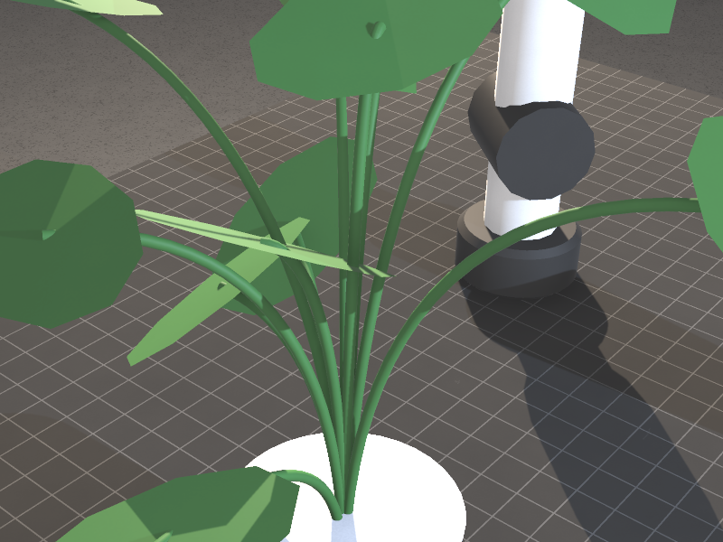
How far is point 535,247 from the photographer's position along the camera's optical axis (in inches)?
27.43

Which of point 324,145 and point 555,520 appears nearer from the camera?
point 324,145

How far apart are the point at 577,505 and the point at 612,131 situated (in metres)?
0.437

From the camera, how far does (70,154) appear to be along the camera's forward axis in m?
2.700

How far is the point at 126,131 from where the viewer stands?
281.0cm

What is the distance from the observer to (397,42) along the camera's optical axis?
0.355m

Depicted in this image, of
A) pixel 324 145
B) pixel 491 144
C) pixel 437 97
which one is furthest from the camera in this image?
pixel 491 144

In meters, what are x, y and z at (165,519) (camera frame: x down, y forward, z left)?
(0.074, 0.348, 0.058)

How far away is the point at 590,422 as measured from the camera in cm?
61.3

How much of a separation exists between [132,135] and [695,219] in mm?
2151

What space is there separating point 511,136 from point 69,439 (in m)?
0.289

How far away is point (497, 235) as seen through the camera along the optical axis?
70.9 cm

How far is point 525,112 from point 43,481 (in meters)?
0.323

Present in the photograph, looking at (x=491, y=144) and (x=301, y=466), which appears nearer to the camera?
(x=301, y=466)

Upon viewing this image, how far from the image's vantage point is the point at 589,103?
3.183ft

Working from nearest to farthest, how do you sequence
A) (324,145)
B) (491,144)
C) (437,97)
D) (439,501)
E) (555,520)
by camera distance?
(437,97)
(439,501)
(324,145)
(555,520)
(491,144)

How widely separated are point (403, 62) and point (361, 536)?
0.176 meters

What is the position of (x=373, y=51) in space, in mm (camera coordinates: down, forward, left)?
(-66, 351, -4)

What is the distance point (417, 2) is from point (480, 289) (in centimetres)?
36.4

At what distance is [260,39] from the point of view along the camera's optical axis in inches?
13.76

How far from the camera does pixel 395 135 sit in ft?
2.980

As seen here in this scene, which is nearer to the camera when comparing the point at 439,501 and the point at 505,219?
the point at 439,501

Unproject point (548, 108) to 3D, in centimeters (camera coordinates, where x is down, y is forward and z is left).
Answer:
(-9.0, 64.9, -10.4)
